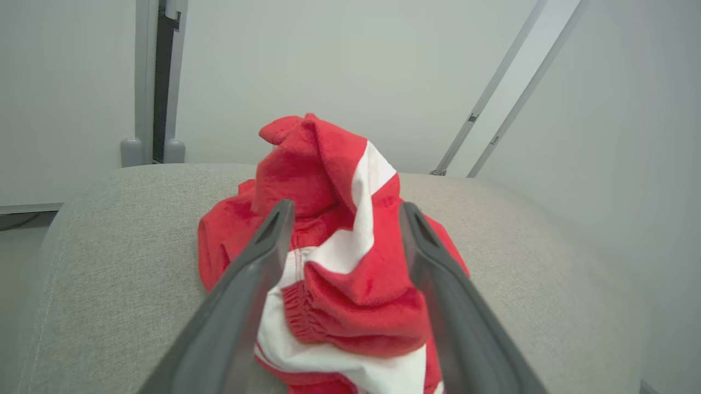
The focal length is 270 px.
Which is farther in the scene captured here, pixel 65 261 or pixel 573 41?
pixel 573 41

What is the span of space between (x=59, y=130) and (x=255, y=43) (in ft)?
1.317

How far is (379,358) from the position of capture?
0.441 ft

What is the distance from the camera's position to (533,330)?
0.981 ft

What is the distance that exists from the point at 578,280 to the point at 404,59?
684 millimetres

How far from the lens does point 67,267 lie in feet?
0.683

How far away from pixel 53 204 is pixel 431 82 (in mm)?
1052

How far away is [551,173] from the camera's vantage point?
0.867 metres

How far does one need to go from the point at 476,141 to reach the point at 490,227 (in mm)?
808

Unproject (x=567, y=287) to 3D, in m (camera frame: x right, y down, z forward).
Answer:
(0.350, 0.146, 0.408)

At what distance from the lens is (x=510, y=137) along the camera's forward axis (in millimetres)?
1026

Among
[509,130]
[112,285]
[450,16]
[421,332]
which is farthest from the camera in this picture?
[509,130]

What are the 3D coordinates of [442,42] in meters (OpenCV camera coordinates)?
(0.294, -0.475, 0.811)

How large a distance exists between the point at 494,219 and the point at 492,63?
0.775 metres

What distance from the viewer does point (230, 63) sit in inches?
21.87

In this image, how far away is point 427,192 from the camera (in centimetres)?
52.4

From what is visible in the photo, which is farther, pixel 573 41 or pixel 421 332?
pixel 573 41

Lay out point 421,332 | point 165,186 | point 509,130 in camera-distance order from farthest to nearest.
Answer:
point 509,130
point 165,186
point 421,332

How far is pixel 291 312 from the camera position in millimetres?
141

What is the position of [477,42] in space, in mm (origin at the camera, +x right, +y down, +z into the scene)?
(446, -522, 890)

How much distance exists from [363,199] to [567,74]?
3.459 ft

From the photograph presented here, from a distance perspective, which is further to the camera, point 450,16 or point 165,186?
point 450,16

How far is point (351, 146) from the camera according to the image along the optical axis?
0.151m
